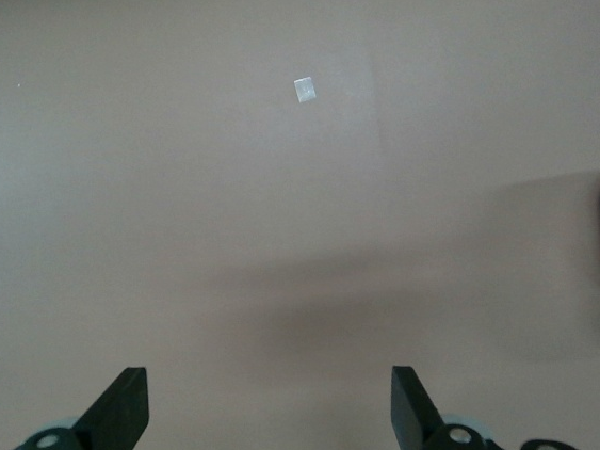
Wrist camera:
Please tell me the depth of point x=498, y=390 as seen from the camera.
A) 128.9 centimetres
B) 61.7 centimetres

B) 61.7 centimetres

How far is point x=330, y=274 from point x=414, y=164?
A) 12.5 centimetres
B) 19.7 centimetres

B) 19.7 centimetres

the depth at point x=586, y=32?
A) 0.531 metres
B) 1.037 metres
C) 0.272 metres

A) 0.531 metres

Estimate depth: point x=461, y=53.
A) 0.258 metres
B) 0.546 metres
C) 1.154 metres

B) 0.546 metres

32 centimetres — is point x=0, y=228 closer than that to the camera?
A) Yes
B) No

B) No

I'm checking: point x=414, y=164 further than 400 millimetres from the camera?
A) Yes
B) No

A) Yes

